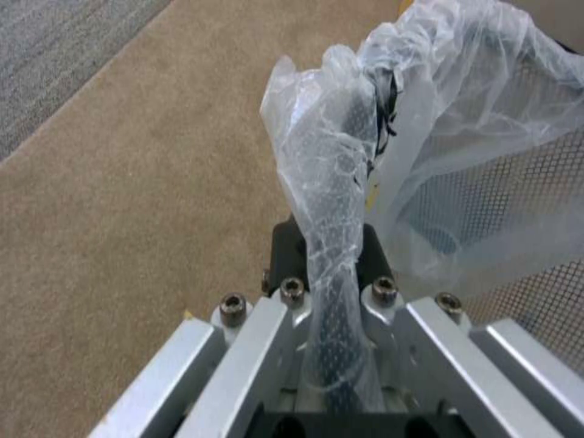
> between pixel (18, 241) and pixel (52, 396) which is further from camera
Pixel (18, 241) is further.
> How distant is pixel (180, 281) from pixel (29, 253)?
Somewhere around 18.6 centimetres.
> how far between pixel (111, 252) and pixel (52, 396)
Roughly 13.8 centimetres in a straight line.
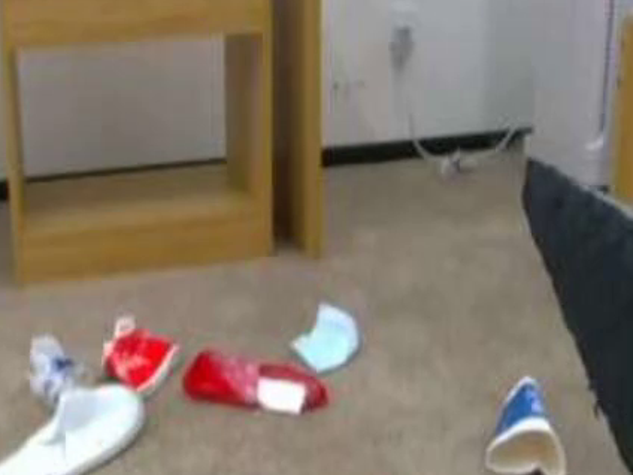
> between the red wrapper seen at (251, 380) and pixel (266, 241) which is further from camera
Pixel (266, 241) is further.
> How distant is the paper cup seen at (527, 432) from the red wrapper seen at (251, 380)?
Somewhere around 38.6 centimetres.
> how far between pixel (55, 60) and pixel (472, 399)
Roughly 137.3 centimetres in a straight line.
